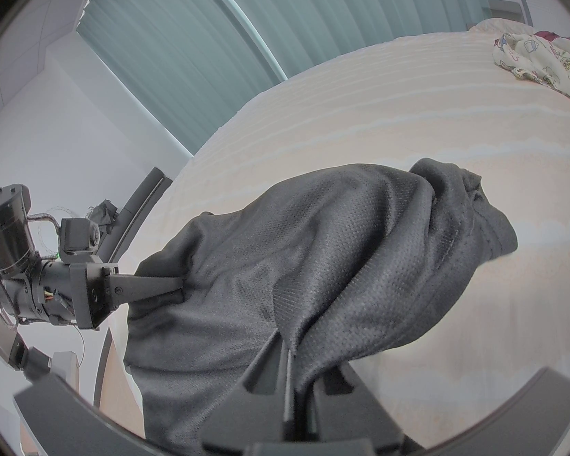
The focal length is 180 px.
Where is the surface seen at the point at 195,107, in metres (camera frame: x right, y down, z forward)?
(-0.946, -1.256, 1.551)

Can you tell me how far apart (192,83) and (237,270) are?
6.648 ft

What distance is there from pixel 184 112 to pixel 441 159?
229.6cm

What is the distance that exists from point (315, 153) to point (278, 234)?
11.1 centimetres

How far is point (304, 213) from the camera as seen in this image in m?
0.142

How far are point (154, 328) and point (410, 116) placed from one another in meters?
0.385

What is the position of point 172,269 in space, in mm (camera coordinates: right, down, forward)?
(-144, 52, 203)

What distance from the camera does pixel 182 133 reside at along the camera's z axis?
73.03 inches

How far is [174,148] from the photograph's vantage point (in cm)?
190.5

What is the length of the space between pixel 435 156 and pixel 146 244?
0.583 m

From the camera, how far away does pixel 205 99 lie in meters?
1.466

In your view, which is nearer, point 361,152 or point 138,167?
point 361,152

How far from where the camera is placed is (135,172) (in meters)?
1.664

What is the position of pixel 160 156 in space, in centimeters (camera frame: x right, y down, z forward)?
(-146.4, -83.8, 176.3)

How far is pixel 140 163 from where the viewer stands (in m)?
1.685

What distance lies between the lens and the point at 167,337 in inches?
6.34

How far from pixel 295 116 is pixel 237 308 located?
0.351 metres

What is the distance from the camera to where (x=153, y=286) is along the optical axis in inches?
6.91

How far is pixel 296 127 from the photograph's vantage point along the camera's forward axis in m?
0.282

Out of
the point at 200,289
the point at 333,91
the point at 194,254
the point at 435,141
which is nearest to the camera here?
the point at 435,141

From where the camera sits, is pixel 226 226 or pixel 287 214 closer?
pixel 287 214

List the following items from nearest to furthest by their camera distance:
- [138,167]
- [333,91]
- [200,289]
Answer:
[200,289], [333,91], [138,167]

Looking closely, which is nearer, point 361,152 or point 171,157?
point 361,152
